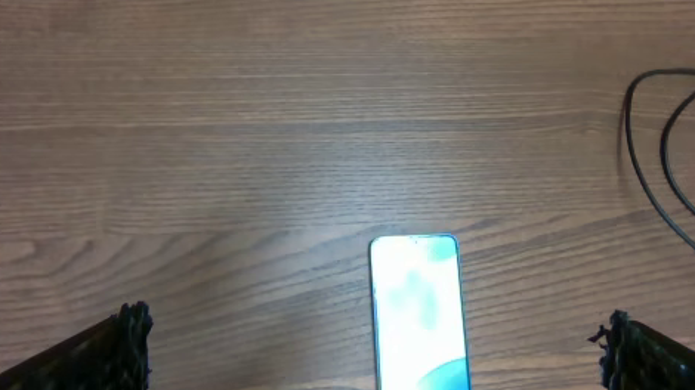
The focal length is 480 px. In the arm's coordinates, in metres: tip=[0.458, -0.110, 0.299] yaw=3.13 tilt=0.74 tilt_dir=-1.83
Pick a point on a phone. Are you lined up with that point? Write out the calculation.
Phone: at (379, 337)
Where the gripper would land if lowered straight down: (295, 306)
Error right in the picture ≈ 0.065 m
Error up in the picture ≈ -0.023 m
Picture right, in the arm's axes = (cos(yaw), sin(yaw)) = (cos(3.13), sin(3.13)) = (-1.000, 0.012)
Picture up, in the arm's axes = (-sin(yaw), cos(yaw)) = (-0.012, -1.000)
Move = error right × picture right + error up × picture up = 0.065 × (-1.000, 0.012) + (-0.023) × (-0.012, -1.000) = (-0.065, 0.024) m
Goal = tip + move = (0.458, -0.110) + (-0.065, 0.024) = (0.393, -0.086) m
Length of the move = √((-0.065)² + 0.024²) = 0.069 m
Lined up (within 0.02 m)? 0.069 ≥ 0.02, so no
